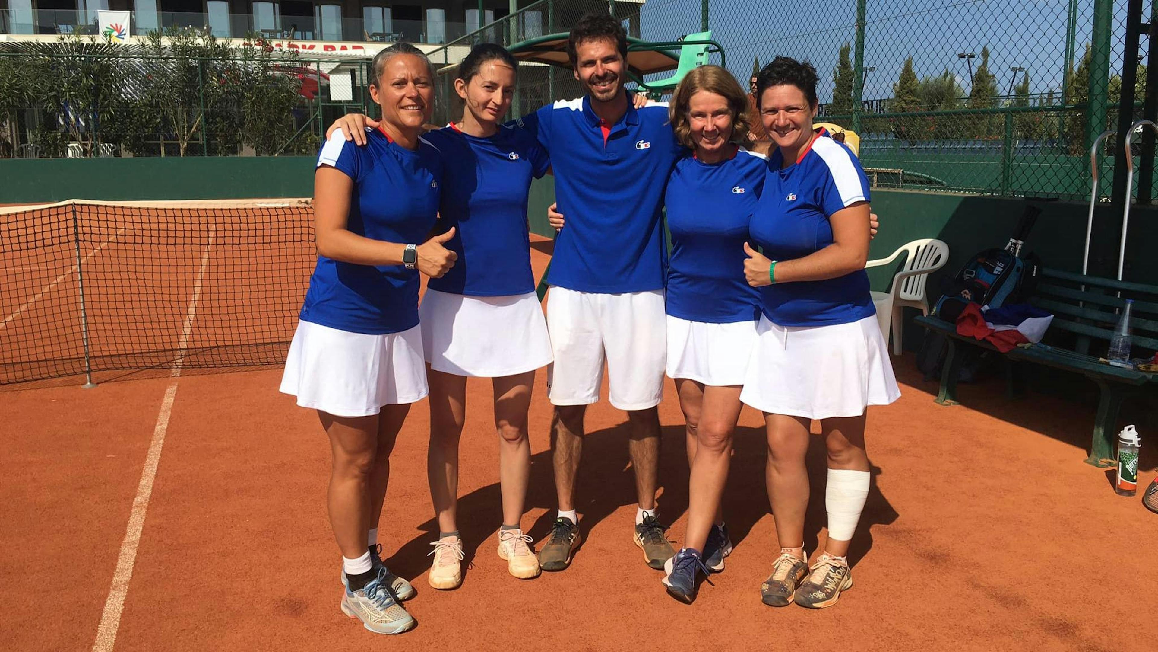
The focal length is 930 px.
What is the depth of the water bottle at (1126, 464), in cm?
456.2
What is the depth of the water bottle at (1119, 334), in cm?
517.2
